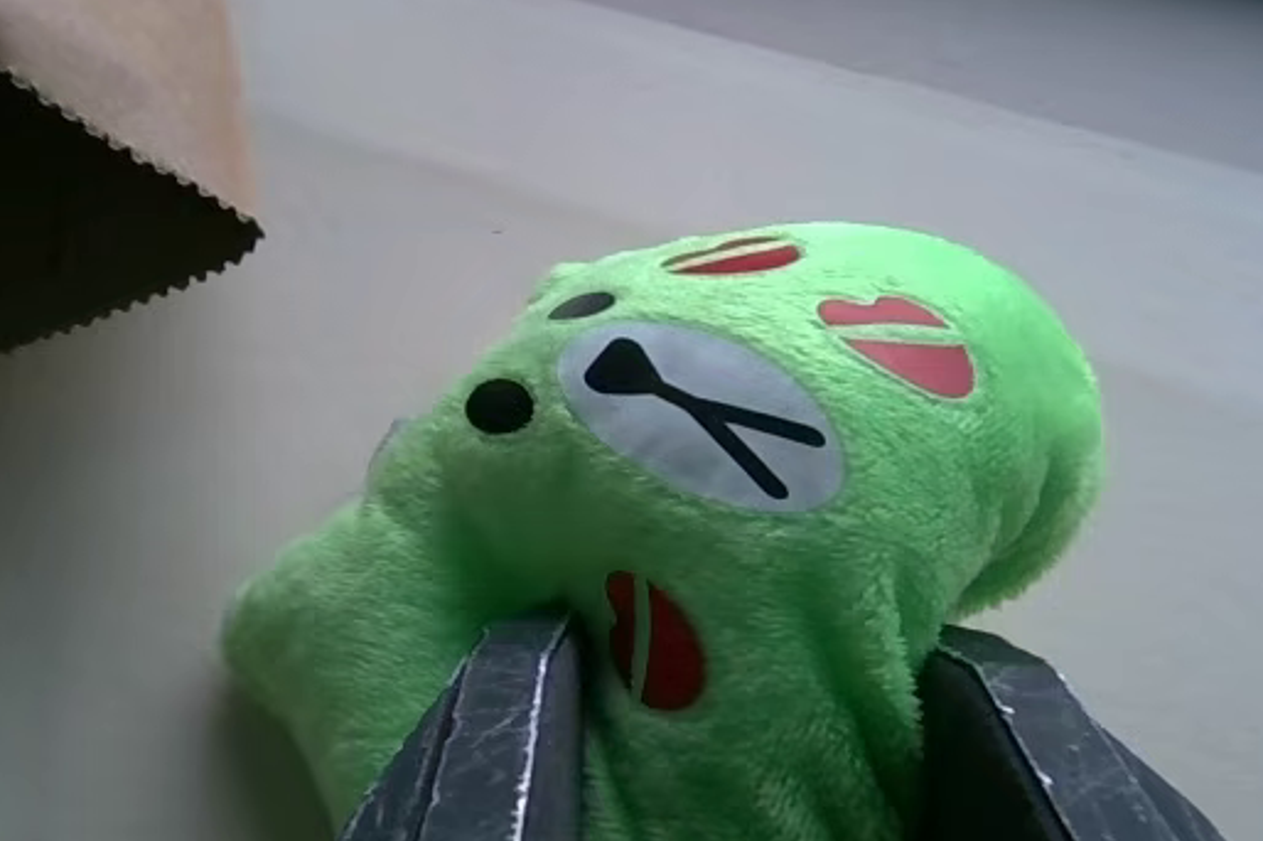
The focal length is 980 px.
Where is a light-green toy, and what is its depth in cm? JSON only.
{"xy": [785, 446], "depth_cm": 8.4}
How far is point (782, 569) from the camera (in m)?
0.08
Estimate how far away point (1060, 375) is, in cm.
10.0
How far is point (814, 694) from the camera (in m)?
0.08
